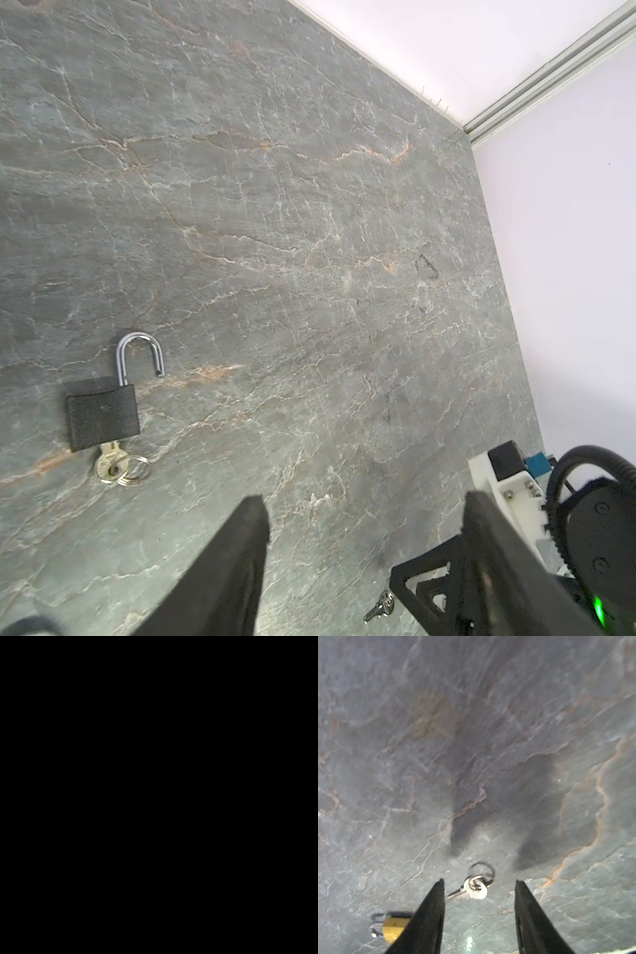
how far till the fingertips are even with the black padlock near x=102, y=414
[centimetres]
9.3 cm along the approach axis.

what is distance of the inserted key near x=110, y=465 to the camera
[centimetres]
Maybe 19.9 cm.

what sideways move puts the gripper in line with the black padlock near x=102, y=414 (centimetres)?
That's 14.0 cm left.

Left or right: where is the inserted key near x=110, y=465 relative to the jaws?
left

